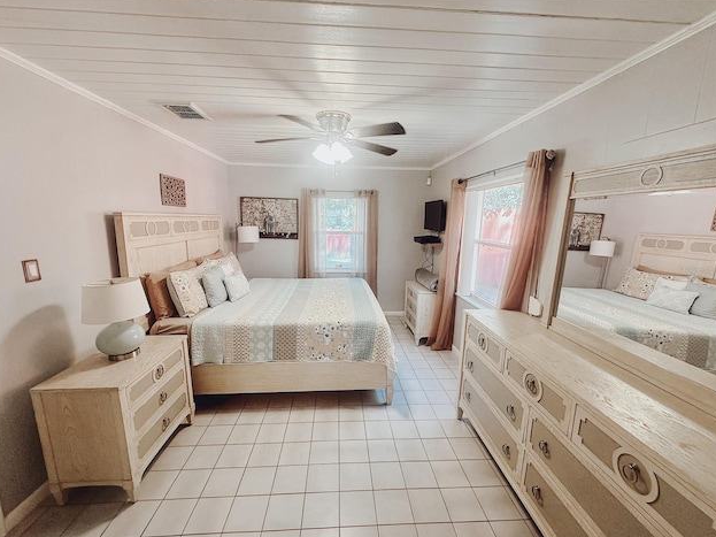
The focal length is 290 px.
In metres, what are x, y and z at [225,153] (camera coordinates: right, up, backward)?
(-1.71, 1.48, -3.77)

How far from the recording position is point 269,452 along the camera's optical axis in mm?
1986

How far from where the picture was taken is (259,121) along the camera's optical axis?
2.44 m

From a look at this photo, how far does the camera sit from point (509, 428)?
169cm

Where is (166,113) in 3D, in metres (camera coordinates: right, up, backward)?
(-1.52, 1.22, -2.30)

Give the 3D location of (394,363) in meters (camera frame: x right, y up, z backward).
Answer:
(0.30, -0.80, -2.45)

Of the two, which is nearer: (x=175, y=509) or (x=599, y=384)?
(x=599, y=384)

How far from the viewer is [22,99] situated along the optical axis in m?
1.51

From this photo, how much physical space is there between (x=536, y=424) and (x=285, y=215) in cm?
395

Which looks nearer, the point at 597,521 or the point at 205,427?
the point at 597,521

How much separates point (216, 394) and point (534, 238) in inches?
114

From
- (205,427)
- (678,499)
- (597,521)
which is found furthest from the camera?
(205,427)

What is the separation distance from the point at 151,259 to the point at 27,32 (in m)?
1.56

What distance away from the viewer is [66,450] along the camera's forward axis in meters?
1.52

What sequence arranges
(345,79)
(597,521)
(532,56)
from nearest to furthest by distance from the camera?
(597,521)
(532,56)
(345,79)

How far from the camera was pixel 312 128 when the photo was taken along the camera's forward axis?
2144 mm

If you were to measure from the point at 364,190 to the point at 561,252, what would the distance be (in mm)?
3060

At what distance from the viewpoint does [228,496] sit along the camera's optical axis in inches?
65.3

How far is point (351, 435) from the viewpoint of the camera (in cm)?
216

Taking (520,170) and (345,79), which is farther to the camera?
(520,170)

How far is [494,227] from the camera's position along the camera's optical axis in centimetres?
307

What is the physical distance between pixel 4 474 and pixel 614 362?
3057 mm

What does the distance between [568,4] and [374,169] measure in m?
3.48
